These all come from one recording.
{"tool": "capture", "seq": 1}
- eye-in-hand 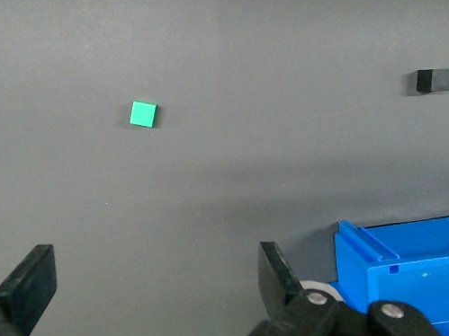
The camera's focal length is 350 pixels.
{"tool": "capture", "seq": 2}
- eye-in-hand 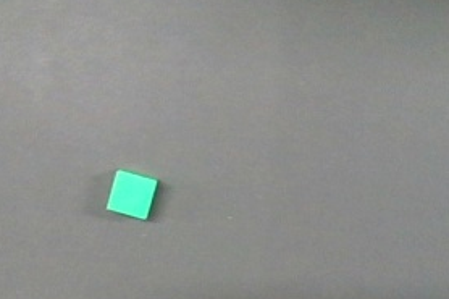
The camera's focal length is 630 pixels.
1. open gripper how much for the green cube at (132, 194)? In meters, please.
0.042 metres
